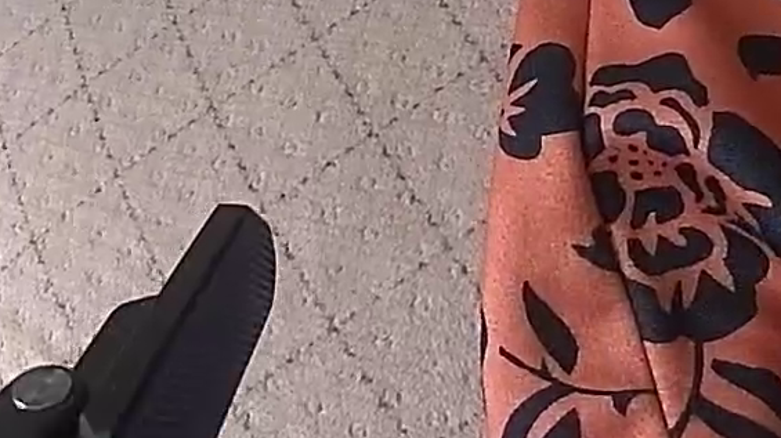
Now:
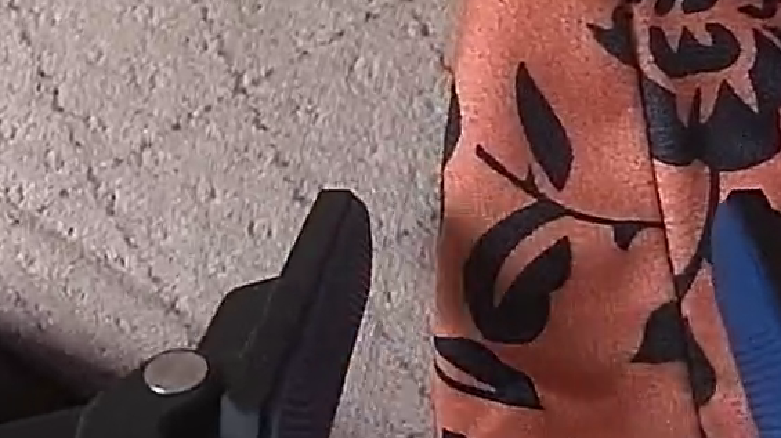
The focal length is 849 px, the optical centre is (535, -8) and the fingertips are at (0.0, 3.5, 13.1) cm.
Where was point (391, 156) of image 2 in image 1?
[448, 367]
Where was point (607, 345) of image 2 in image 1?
out of view
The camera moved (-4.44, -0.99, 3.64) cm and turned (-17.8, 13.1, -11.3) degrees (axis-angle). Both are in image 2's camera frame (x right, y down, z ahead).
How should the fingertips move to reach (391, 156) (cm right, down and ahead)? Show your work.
In image 1: (448, 367)
Lens distortion: large, but it mostly cancels out here
Corrected for the turn = (448, 367) rotated by (17.8, -13.1, 11.3) degrees = (212, 53)
Parallax in x = 212 - 391 = -179 px
Pixels from centre = 212 - 535 = -323 px
Depth = (focal length * move right - pixels from centre * move ahead) / parallax = (849 * (-4.44) - (-323) * 3.64) / (-179) = (-3769.56 - (-1175.72)) / (-179) = -2593.84 / (-179) = 14.5 cm
Right of the camera = (x - centre x) * depth / focal length = (391 - 535) * 14.5 / 849 = -2.5 cm
Down from the camera = (y - centre y) * depth / focal length = (156 - (-8)) * 14.5 / 849 = 2.8 cm
Offset = (right, down, depth) - fingertips = (-2.5, 2.8, 14.5) - (0.0, 3.5, 13.1) = (-2.5, -0.7, 1.4) cm
Between the fingers? no
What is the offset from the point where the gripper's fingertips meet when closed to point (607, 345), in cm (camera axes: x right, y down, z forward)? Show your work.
In image 1: out of view, so can't triangulate
Estimated depth: about 12.0 cm
Right of the camera: about 1.1 cm
Down from the camera: about 5.3 cm
Offset = (right, down, depth) - fingertips = (1.1, 5.3, 12.0) - (0.0, 3.5, 13.1) = (1.1, 1.8, -1.1) cm
Between the fingers? maybe
